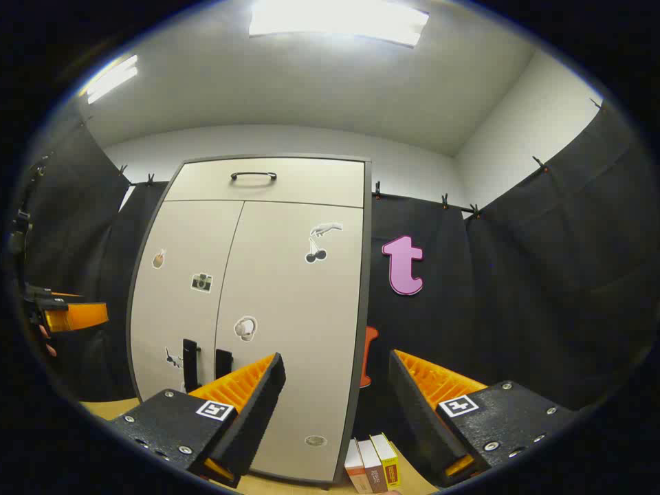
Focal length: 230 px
closest to lens, the spot at pixel (x=510, y=254) or the spot at pixel (x=249, y=126)	the spot at pixel (x=510, y=254)
the spot at pixel (x=364, y=195) distance from lens	0.5 meters
farther target (the spot at pixel (x=425, y=166), the spot at pixel (x=207, y=311))	the spot at pixel (x=425, y=166)
the spot at pixel (x=314, y=122) observed depth	1.9 meters
depth to the spot at pixel (x=295, y=131)	1.9 meters
line length the spot at pixel (x=249, y=126) to the spot at pixel (x=314, y=122)	0.7 meters
